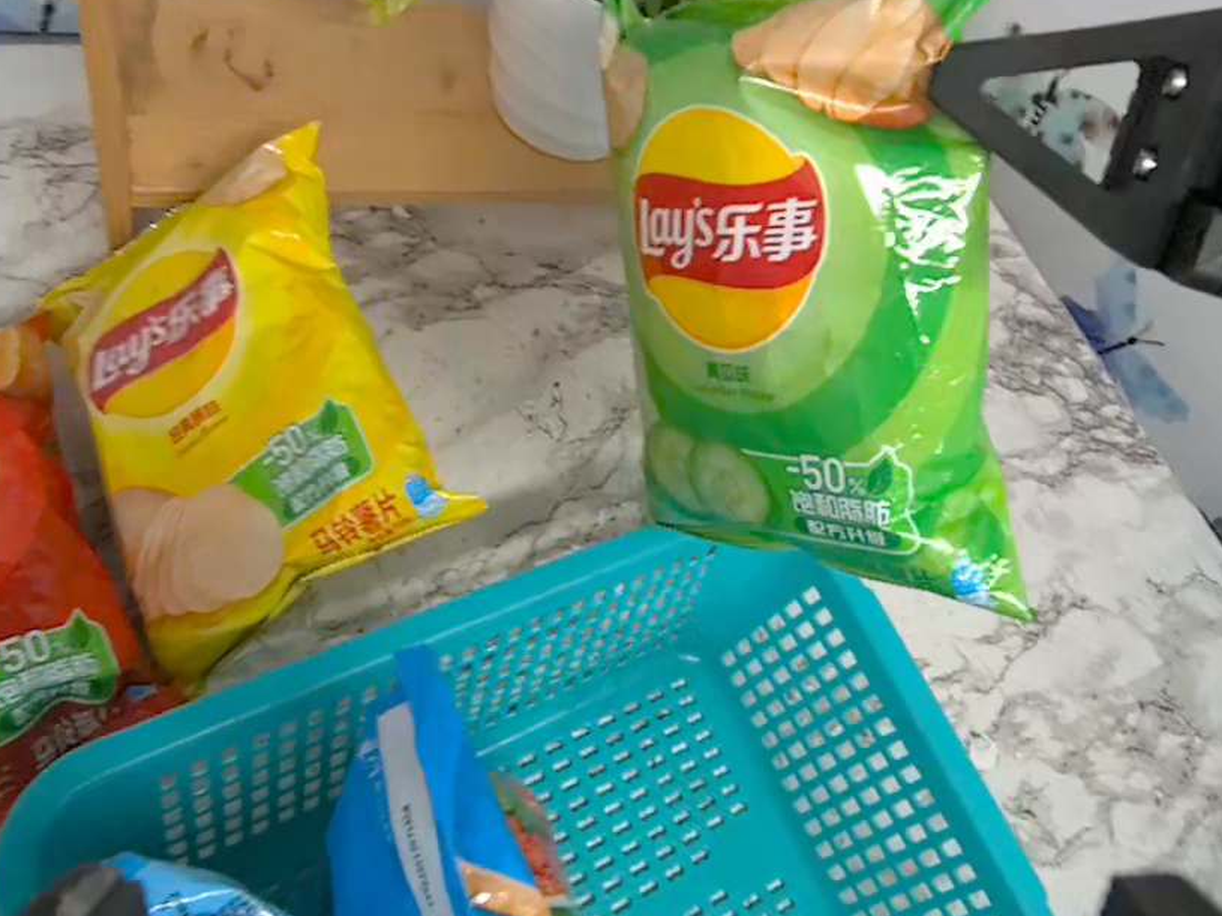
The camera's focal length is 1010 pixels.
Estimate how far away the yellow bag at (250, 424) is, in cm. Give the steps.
True size ~ 17.1 cm
Edges: (161, 222), (317, 576)
Apparent size = sqrt((317 - 161)**2 + (576 - 222)**2) = 387 px
Distance from the camera = focal length * true size / apparent size = 1010 * 17.1 / 387 = 44.6 cm
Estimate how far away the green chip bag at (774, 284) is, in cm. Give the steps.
True size ~ 11.1 cm
Edges: (628, 290), (988, 277)
Apparent size = sqrt((988 - 628)**2 + (290 - 277)**2) = 360 px
Distance from the camera = focal length * true size / apparent size = 1010 * 11.1 / 360 = 31.1 cm
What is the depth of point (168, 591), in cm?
41.1
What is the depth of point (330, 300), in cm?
43.8
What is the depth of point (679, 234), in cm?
31.4
